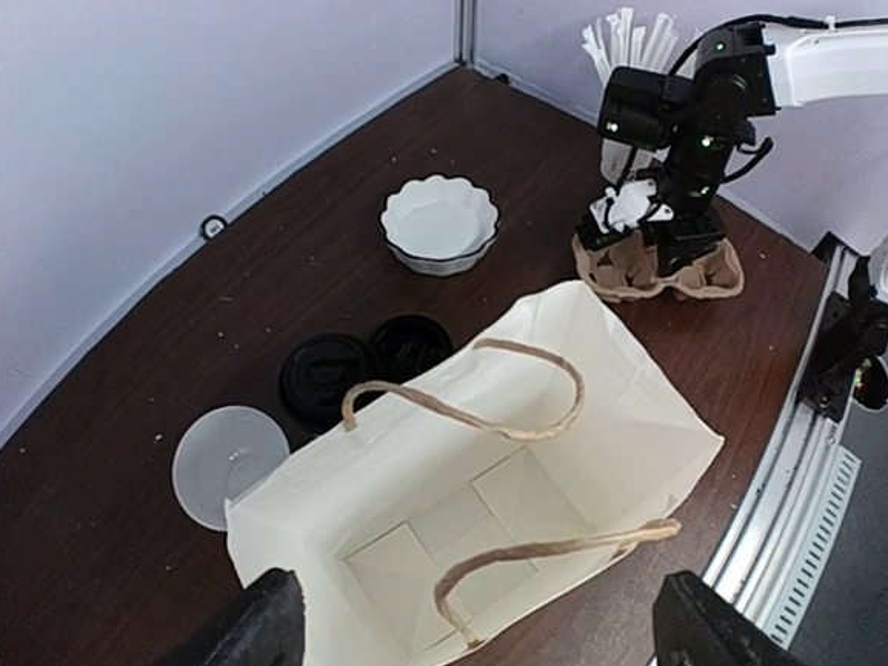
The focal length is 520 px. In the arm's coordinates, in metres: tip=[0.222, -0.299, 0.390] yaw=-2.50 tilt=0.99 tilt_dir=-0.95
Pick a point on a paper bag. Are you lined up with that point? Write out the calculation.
Paper bag: pixel (377, 543)
Spot straight below the gripper: (468, 622)
Error right in the image ≈ -0.085 m
Error up in the image ≈ 0.071 m
Image right, in the arm's axes = (cos(yaw), sin(yaw)) = (cos(-2.50), sin(-2.50)) = (-0.801, -0.598)
Image up, in the arm's axes = (-sin(yaw), cos(yaw)) = (0.598, -0.801)
Move = error right × image right + error up × image up = -0.085 × (-0.801, -0.598) + 0.071 × (0.598, -0.801) = (0.111, -0.006) m
Target = tip + move = (0.222, -0.299) + (0.111, -0.006) = (0.333, -0.305) m
Distance to move = √(0.111² + (-0.006)²) = 0.111 m
Lined up (within 0.02 m)? 0.111 ≥ 0.02, so no
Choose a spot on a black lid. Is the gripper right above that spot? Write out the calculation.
Black lid: pixel (330, 362)
Spot straight below the gripper: (468, 622)
Error right in the image ≈ -0.115 m
Error up in the image ≈ 0.192 m
Image right, in the arm's axes = (cos(yaw), sin(yaw)) = (cos(-2.50), sin(-2.50)) = (-0.801, -0.598)
Image up, in the arm's axes = (-sin(yaw), cos(yaw)) = (0.598, -0.801)
Move = error right × image right + error up × image up = -0.115 × (-0.801, -0.598) + 0.192 × (0.598, -0.801) = (0.207, -0.085) m
Target = tip + move = (0.222, -0.299) + (0.207, -0.085) = (0.429, -0.384) m
Distance to move = √(0.207² + (-0.085)²) = 0.224 m
Lined up (within 0.02 m)? 0.224 ≥ 0.02, so no
